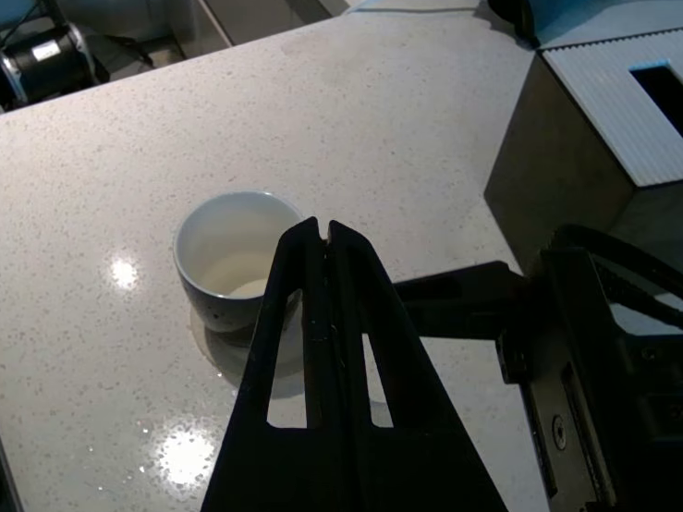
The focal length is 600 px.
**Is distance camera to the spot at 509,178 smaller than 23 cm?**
nope

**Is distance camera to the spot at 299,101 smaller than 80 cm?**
yep

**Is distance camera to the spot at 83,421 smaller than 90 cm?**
yep

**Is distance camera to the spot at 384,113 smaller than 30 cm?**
nope

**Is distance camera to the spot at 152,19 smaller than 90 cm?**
nope

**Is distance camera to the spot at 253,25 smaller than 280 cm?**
yep

